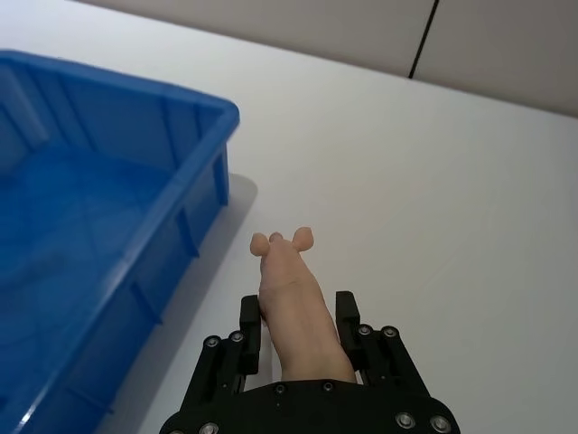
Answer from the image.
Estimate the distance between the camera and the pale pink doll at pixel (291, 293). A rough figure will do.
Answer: 6 inches
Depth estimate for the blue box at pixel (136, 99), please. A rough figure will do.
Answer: 9 inches
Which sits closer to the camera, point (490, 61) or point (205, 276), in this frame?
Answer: point (205, 276)
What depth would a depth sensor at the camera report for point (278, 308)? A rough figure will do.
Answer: 6 inches
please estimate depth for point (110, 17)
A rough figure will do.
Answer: 17 inches
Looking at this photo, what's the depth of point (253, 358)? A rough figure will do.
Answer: 6 inches
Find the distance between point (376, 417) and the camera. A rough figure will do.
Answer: 4 inches
